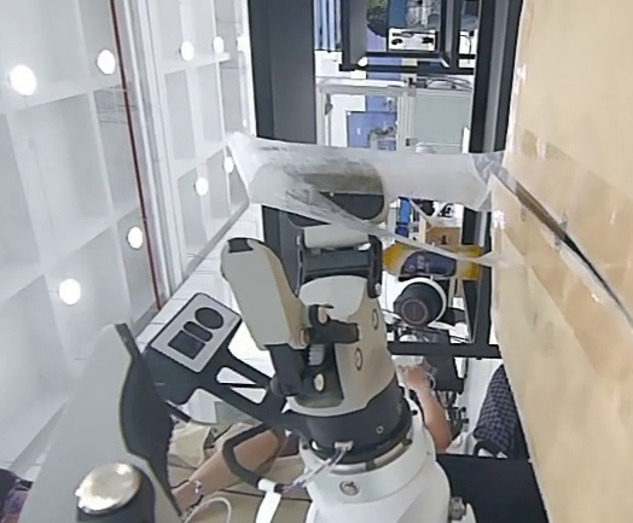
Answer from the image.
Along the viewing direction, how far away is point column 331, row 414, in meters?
0.300

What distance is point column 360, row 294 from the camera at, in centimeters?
31.3

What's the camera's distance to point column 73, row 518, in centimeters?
8.6

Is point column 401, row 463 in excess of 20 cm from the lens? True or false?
True.

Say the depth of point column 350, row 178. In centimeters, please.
33.2

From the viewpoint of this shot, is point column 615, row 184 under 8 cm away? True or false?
False.

